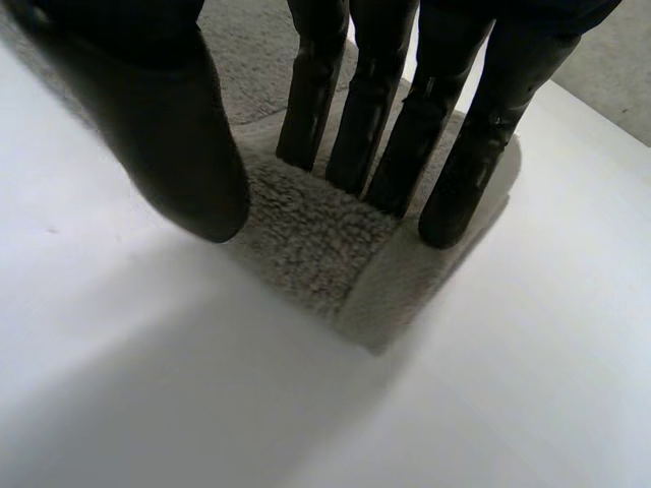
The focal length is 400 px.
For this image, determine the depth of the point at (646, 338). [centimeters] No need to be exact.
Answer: 21
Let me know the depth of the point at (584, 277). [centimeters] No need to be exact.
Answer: 22
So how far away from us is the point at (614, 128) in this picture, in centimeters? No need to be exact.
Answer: 50
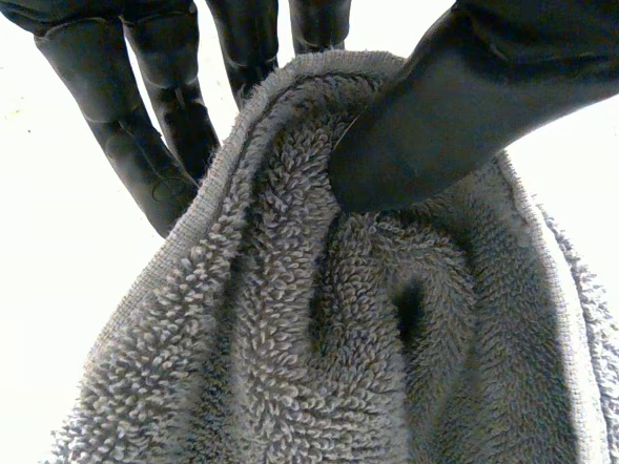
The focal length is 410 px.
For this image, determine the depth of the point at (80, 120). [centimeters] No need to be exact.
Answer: 57
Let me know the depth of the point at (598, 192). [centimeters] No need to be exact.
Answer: 65
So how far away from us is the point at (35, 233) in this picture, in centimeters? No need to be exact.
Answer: 56
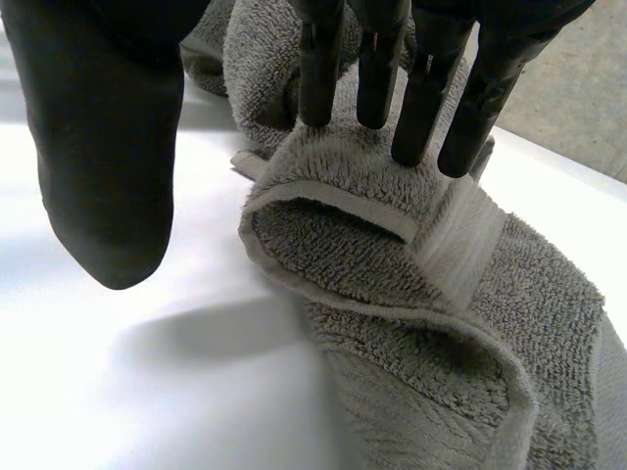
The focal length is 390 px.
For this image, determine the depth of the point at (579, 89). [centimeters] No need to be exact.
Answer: 62
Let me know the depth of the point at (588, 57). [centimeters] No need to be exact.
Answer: 60
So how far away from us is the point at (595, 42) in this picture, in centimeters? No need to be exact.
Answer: 59
